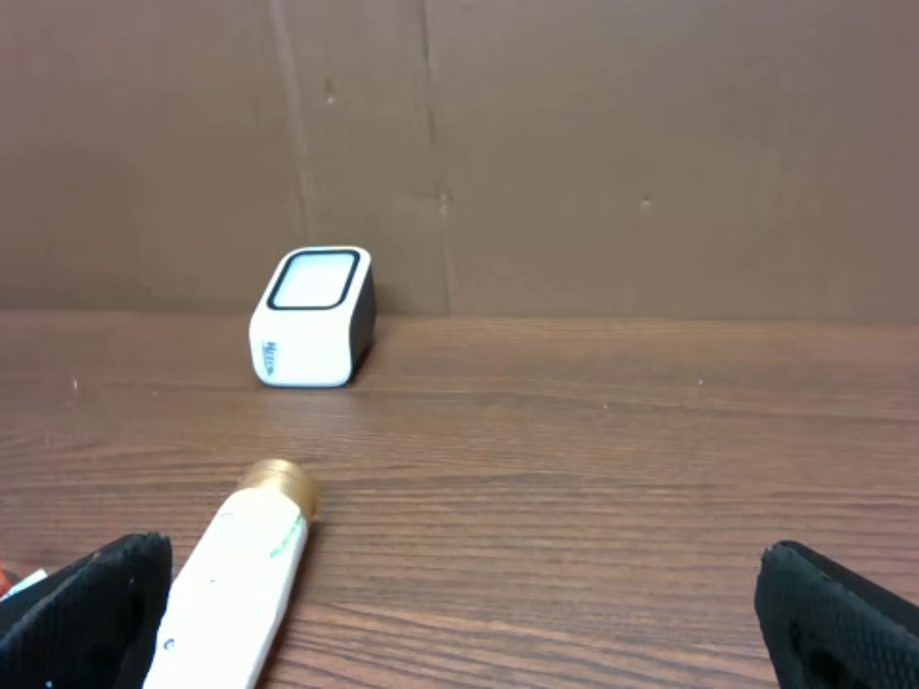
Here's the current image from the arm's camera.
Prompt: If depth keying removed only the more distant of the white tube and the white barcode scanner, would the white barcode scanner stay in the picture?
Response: no

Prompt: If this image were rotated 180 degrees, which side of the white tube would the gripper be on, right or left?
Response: left

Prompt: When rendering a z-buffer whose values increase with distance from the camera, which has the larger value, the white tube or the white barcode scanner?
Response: the white barcode scanner

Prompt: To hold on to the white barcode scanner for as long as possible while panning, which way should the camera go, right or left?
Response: left

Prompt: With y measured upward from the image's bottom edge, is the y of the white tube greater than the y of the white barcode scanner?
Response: no

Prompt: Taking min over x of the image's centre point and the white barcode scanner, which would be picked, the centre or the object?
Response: the object

